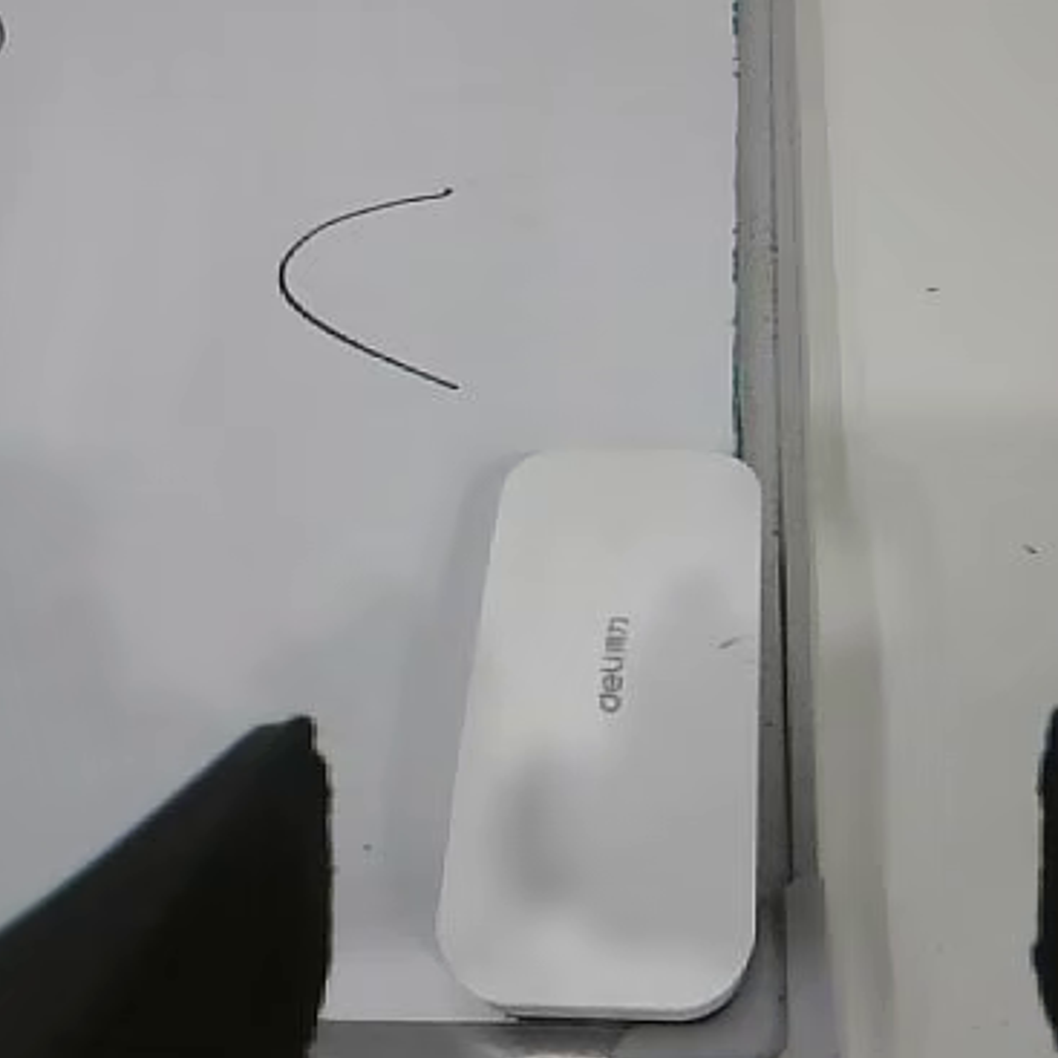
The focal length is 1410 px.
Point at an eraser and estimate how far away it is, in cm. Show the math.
Location: (606, 727)
Edge pixels: (463, 729), (756, 738)
Size in pixels = sqrt((756 - 463)^2 + (738 - 729)^2) = 293 px
True size ≈ 6.1 cm
Depth = focal length * true size / size in pixels = 1410 * 6.1 / 293 = 29.4 cm
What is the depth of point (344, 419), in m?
0.380
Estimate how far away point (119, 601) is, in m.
0.347
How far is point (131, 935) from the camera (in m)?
0.084
